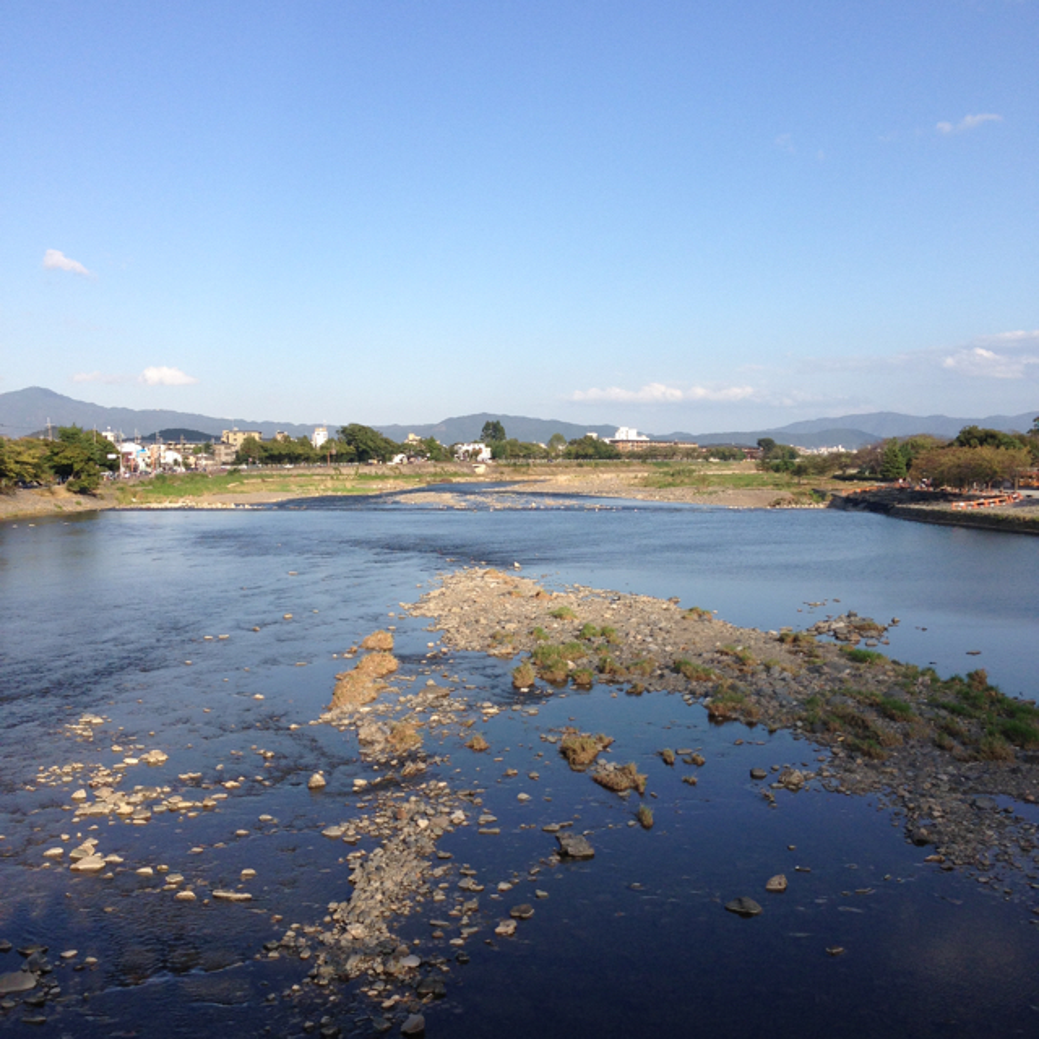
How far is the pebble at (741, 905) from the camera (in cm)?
827.3
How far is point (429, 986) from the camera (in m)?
6.930
